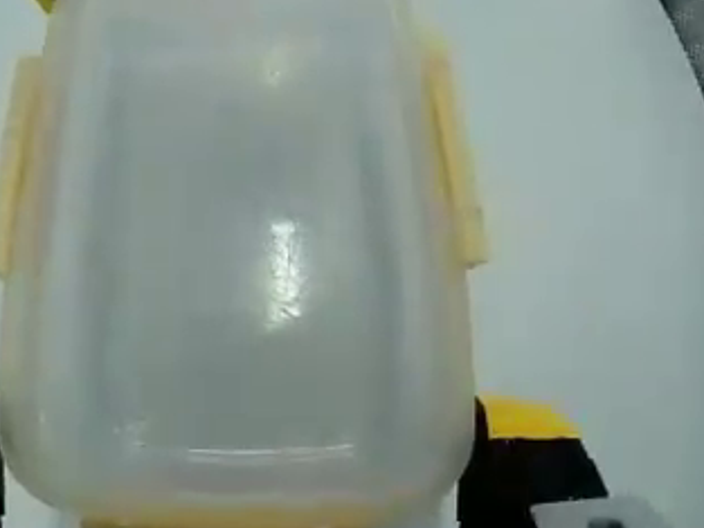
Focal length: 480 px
Is point (480, 169) more than 34 cm from where the picture was taken?
Answer: No.
How far is point (549, 75) away from point (480, 169)? Tell me briefly.
Answer: Straight line: 7.0 cm.
In this image, which is closer: point (163, 324) or point (511, 212)? Answer in a sentence.
Answer: Point (163, 324) is in front.
What is the depth value of point (549, 75)? Answer in a sentence.
Answer: I'd say 20.7 cm.
Which one is less deep in the scene, point (498, 437) or point (509, 387)? Tell me briefly.
Answer: Going with point (498, 437).
